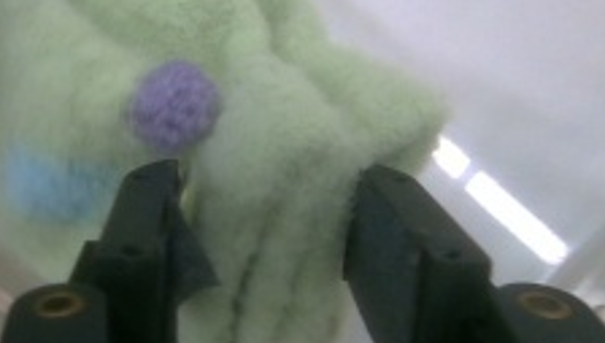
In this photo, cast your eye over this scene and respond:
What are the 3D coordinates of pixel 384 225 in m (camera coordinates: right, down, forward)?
(0.011, 0.008, 0.087)

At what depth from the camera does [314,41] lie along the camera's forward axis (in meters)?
0.121

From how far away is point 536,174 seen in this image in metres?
0.157

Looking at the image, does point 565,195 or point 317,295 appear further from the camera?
point 565,195

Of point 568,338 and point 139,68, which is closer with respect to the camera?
point 568,338

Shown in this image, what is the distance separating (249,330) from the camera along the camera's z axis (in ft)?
0.328

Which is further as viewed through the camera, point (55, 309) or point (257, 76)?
point (257, 76)

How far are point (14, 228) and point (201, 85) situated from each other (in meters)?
0.046

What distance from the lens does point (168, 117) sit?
3.57 inches

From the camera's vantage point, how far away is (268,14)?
0.125m

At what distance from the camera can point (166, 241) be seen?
77 millimetres

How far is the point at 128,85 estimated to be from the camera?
9.2 cm

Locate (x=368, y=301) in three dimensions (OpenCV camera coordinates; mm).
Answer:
(9, 19, 91)

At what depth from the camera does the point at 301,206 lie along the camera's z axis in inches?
3.67

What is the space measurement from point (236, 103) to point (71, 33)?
3.1 centimetres

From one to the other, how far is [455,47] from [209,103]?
0.312ft

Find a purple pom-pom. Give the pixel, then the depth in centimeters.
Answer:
(174, 106), 9.1 centimeters
